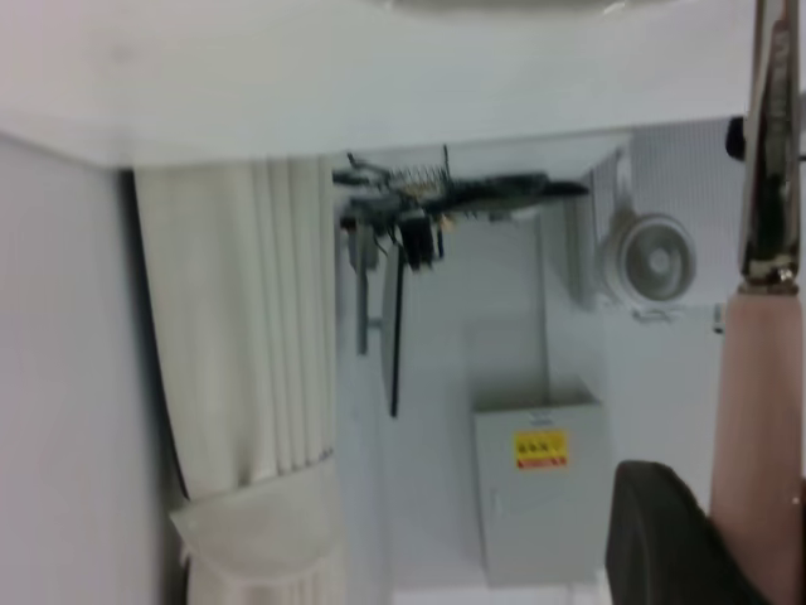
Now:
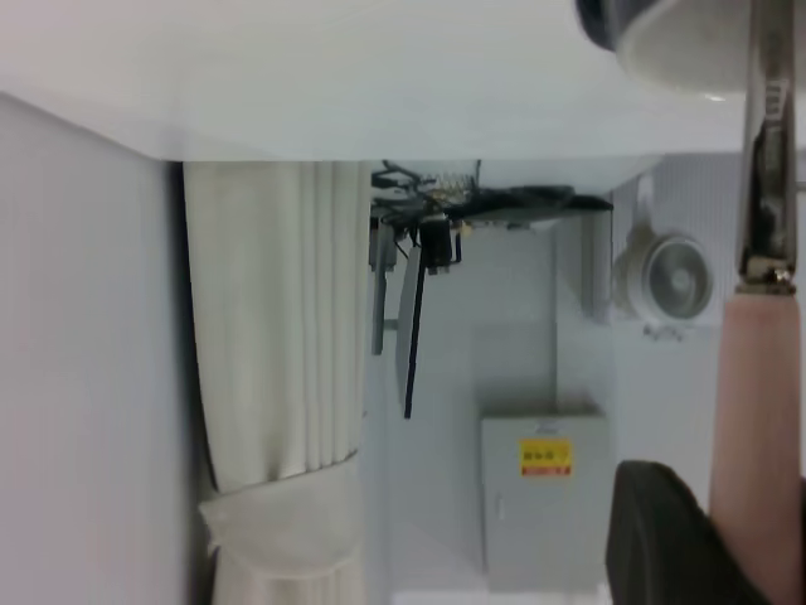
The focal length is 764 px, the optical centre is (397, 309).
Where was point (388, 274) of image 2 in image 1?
[370, 273]
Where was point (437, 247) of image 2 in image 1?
[416, 243]
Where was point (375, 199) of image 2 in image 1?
[351, 200]
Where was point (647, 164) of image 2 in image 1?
[619, 143]
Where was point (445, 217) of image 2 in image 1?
[423, 213]
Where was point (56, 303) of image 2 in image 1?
out of view
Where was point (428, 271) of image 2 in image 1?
[410, 268]
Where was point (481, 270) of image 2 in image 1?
[467, 264]
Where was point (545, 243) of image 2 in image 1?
[530, 233]
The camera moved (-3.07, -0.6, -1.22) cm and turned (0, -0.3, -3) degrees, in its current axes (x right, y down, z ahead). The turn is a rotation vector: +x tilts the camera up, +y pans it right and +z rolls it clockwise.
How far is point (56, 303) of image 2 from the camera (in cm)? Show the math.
Same point in image 1: out of view, so can't triangulate
Depth ≈ 51.5 cm
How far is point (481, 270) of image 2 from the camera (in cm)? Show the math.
Same point in image 1: (467, 264)
Lens distortion: small
Without the rotation = (467, 264) rotated by (0, 0.3, 3) degrees = (473, 268)
Parallax in x = 473 - 481 = -8 px, too small to triangulate
Depth ≈ 278.7 cm
